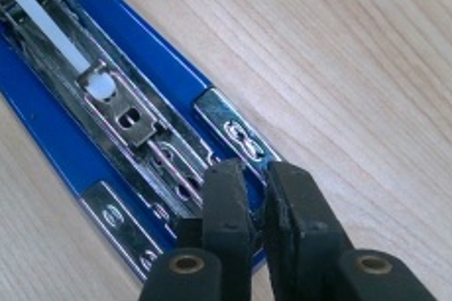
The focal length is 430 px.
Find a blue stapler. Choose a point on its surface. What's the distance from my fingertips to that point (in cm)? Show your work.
Where the fingertips would meet: pixel (253, 201), depth ≈ 11.2 cm
Blue stapler: pixel (132, 122), depth ≈ 12.7 cm
Forward = object depth - fingertip depth = 12.7 - 11.2 = 1.5 cm
Right of the fingertips ≈ -3.4 cm
Down from the fingertips ≈ -2.2 cm
Total distance = √(forward² + right² + down²) = √(1.5² + (-3.4)² + (-2.2)²) = 4.3 cm
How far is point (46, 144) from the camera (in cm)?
13.4
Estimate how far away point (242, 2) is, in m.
0.155
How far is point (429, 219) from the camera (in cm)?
13.6
